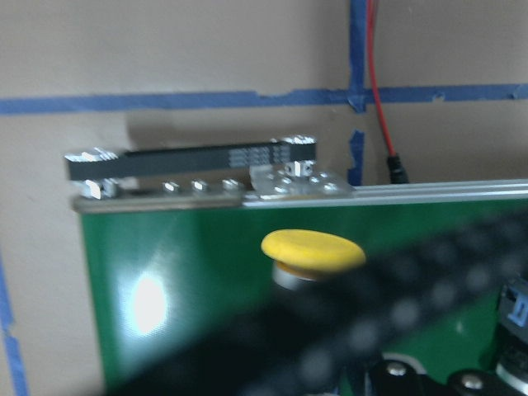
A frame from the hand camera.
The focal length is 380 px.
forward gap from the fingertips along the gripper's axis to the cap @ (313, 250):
0.005 m
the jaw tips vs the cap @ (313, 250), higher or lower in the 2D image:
lower
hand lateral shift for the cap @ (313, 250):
0.008 m to the right
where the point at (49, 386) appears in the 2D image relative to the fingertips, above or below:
below
